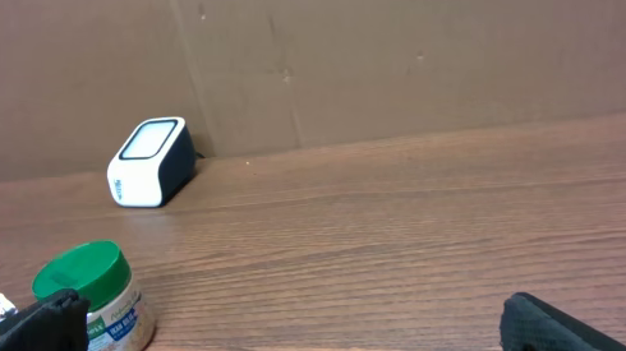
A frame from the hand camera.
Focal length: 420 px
Which way should the jar be pushed to move it toward the middle of the photo, left or right?
(A) left
(B) right
=> B
Should someone who says the jar appears right of the gripper in the wrist camera view be corrected?
(A) yes
(B) no
=> A
